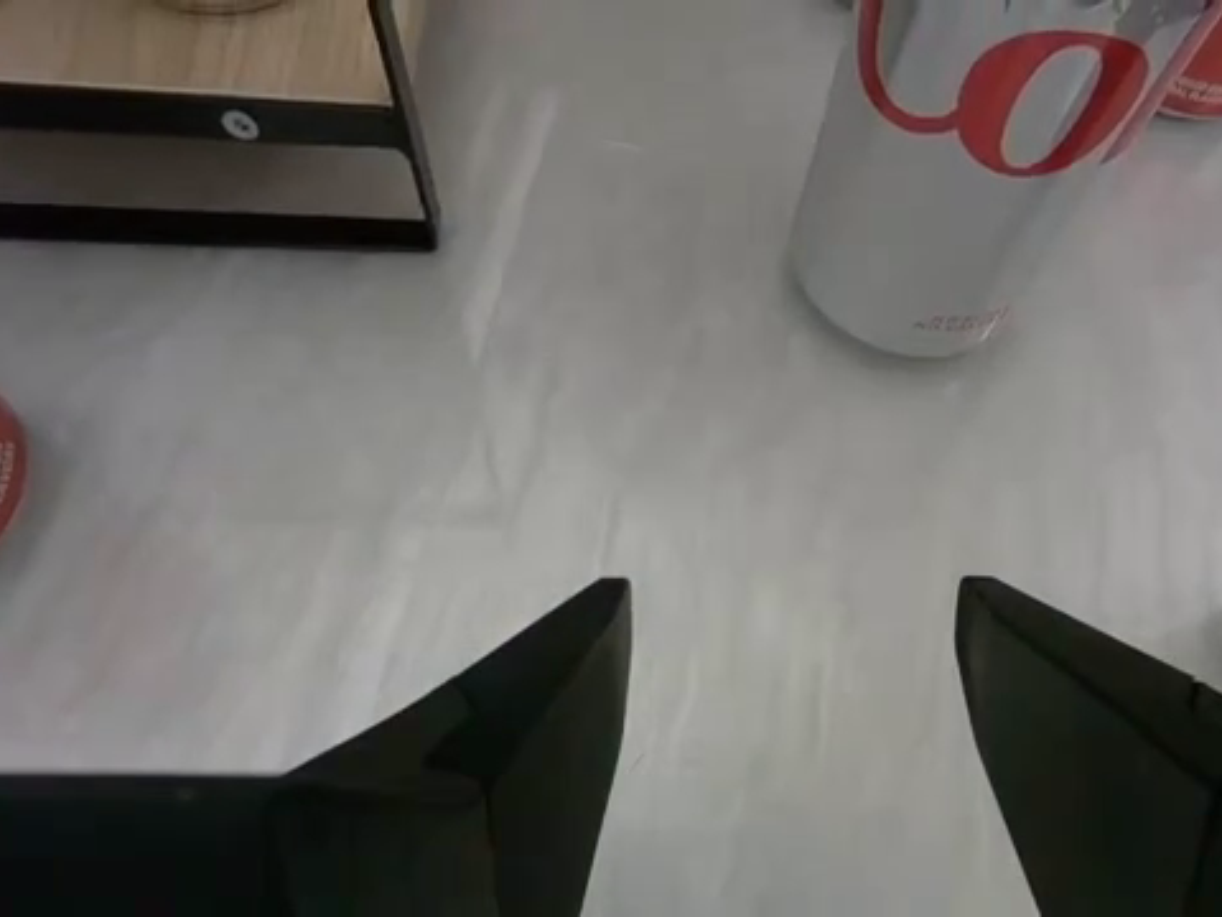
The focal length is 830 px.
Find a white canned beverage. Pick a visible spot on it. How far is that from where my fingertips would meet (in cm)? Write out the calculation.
Where the fingertips would meet: at (788, 612), depth ≈ 11.0 cm
White canned beverage: at (996, 92), depth ≈ 14.3 cm
Forward = object depth − fingertip depth = 14.3 − 11.0 = 3.3 cm
Right of the fingertips ≈ 4.0 cm
Down from the fingertips ≈ -8.5 cm
Total distance = √(forward² + right² + down²) = √(3.3² + 4.0² + (-8.5)²) = 10.0 cm
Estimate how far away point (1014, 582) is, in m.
0.197
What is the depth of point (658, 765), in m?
0.168
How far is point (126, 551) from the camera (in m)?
0.173
